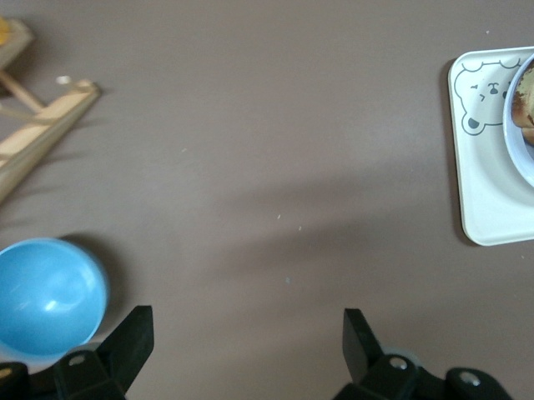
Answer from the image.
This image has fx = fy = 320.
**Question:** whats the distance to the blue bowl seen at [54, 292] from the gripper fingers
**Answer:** approx. 34.0 cm

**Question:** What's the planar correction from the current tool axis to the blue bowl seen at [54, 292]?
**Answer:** left: 25.1 cm and down: 6.5 cm

